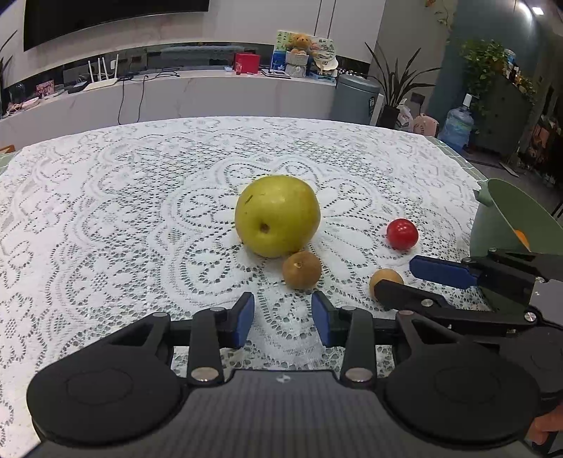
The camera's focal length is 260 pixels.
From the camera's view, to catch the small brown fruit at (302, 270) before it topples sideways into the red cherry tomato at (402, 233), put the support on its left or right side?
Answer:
Right
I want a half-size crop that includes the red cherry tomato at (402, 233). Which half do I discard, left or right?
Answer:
Left
